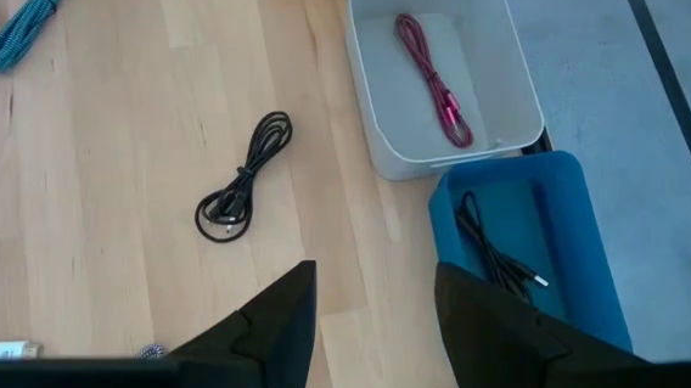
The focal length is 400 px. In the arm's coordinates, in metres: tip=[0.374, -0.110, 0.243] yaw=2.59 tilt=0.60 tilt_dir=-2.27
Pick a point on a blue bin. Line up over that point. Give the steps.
Blue bin: pixel (529, 189)
Spot straight below the gripper: (324, 295)
Error right in the picture ≈ 0.205 m
Error up in the picture ≈ 0.105 m
Picture right, in the arm's axes = (cos(yaw), sin(yaw)) = (cos(2.59), sin(2.59)) = (-0.852, 0.524)
Picture up, in the arm's axes = (-sin(yaw), cos(yaw)) = (-0.524, -0.852)
Move = error right × picture right + error up × picture up = 0.205 × (-0.852, 0.524) + 0.105 × (-0.524, -0.852) = (-0.230, 0.018) m
New position = tip + move = (0.374, -0.110) + (-0.230, 0.018) = (0.144, -0.092) m
Distance to move = √((-0.230)² + 0.018²) = 0.231 m
Lined up already (within 0.02 m)? 0.231 ≥ 0.02, so no
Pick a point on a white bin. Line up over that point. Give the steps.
White bin: pixel (464, 20)
Spot straight below the gripper: (324, 295)
Error right in the picture ≈ 0.138 m
Error up in the picture ≈ 0.279 m
Picture right, in the arm's axes = (cos(yaw), sin(yaw)) = (cos(2.59), sin(2.59)) = (-0.852, 0.524)
Picture up, in the arm's axes = (-sin(yaw), cos(yaw)) = (-0.524, -0.852)
Move = error right × picture right + error up × picture up = 0.138 × (-0.852, 0.524) + 0.279 × (-0.524, -0.852) = (-0.264, -0.165) m
New position = tip + move = (0.374, -0.110) + (-0.264, -0.165) = (0.110, -0.275) m
Distance to move = √((-0.264)² + (-0.165)²) = 0.311 m
Lined up already (within 0.02 m)? 0.311 ≥ 0.02, so no
